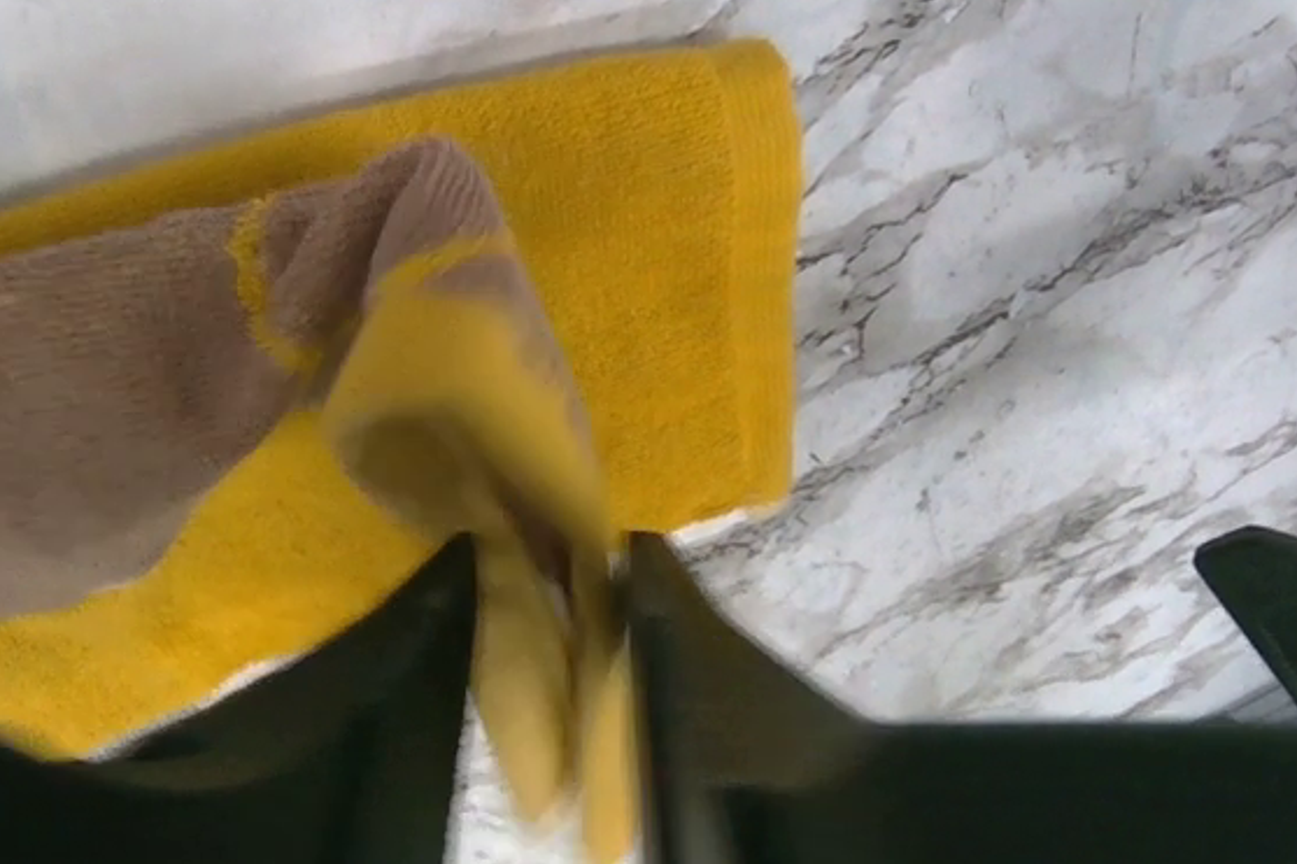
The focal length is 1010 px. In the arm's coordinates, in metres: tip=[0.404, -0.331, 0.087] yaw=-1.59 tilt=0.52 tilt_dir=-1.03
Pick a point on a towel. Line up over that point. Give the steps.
Towel: pixel (38, 459)
Going straight down, the gripper lands at: (551, 550)
Error right in the image ≈ -0.066 m
Error up in the image ≈ 0.006 m
Image right, in the arm's axes = (cos(yaw), sin(yaw)) = (cos(-1.59), sin(-1.59)) = (-0.019, -1.000)
Image up, in the arm's axes = (-sin(yaw), cos(yaw)) = (1.000, -0.019)
Move = error right × image right + error up × image up = -0.066 × (-0.019, -1.000) + 0.006 × (1.000, -0.019) = (0.007, 0.066) m
Target = tip + move = (0.404, -0.331) + (0.007, 0.066) = (0.411, -0.265) m
Length of the move = √(0.007² + 0.066²) = 0.066 m
Lined up to begin with (within 0.02 m)? 0.066 ≥ 0.02, so no
